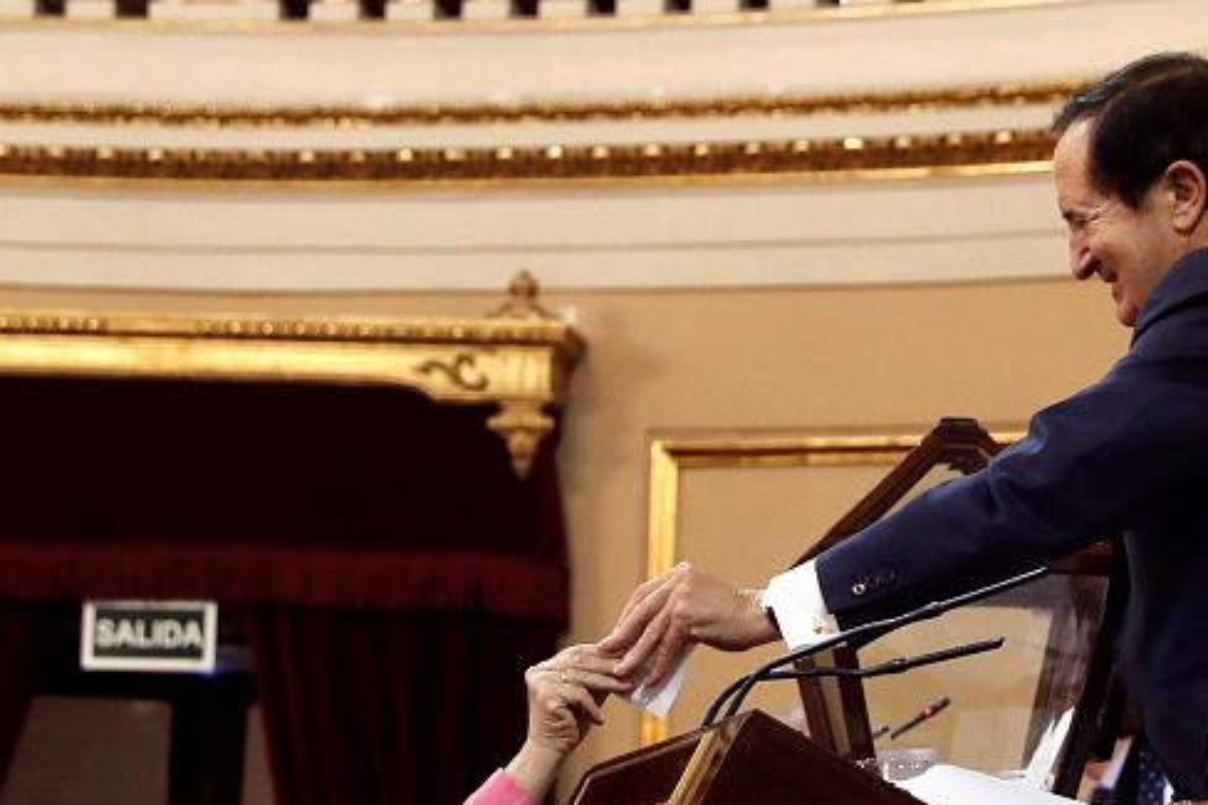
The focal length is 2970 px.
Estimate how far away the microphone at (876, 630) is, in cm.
273.2
